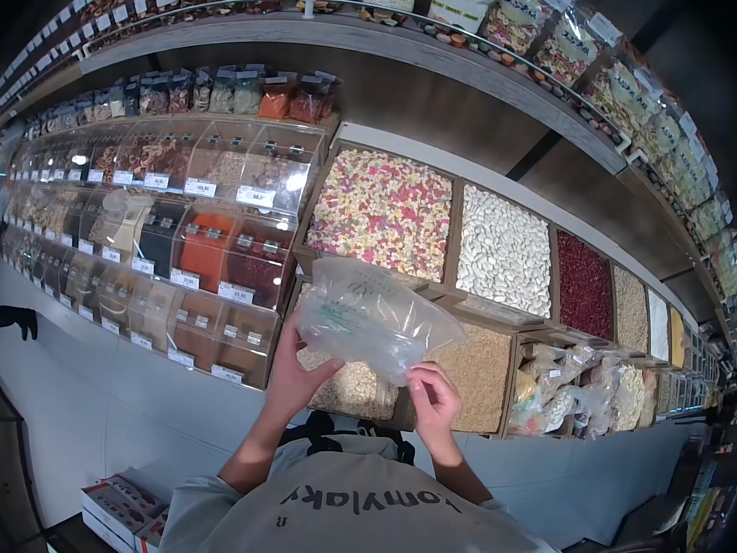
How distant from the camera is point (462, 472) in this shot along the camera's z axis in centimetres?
36.4

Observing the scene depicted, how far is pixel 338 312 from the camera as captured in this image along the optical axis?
0.347 metres

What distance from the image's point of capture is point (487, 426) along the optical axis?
2.296 ft

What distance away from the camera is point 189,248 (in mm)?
694

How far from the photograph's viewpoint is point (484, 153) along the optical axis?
0.749 m

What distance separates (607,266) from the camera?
0.761m

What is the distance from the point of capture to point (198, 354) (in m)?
0.715

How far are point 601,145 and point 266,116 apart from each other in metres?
0.778

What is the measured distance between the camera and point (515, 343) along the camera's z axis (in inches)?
31.12

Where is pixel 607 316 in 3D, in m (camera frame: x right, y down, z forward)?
(0.836, 0.119, 0.709)

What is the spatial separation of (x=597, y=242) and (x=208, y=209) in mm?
2474

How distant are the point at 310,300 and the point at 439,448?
0.287m

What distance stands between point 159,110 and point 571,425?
5.803 feet

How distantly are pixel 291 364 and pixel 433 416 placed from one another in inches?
8.20

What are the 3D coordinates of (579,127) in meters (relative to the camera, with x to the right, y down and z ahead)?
(0.353, -0.256, 0.322)

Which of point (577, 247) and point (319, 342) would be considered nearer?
point (319, 342)

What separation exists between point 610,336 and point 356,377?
86.7cm

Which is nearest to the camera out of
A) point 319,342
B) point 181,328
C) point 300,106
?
point 319,342

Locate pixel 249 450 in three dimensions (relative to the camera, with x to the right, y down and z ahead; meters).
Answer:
(-0.175, 0.254, 0.329)

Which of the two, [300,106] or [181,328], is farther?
[181,328]

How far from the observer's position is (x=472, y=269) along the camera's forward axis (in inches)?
24.40

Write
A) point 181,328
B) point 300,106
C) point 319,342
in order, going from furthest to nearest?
point 181,328 → point 300,106 → point 319,342

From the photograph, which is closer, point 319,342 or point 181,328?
point 319,342
